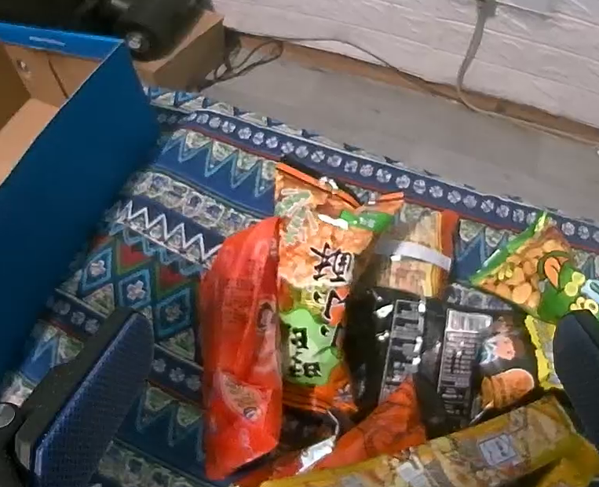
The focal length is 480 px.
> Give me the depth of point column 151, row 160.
approximately 41.4 cm
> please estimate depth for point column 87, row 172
approximately 36.4 cm
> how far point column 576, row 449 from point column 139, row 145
approximately 41.9 cm
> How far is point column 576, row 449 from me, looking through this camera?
approximately 25.2 cm
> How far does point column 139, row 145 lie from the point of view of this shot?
approximately 41.5 cm
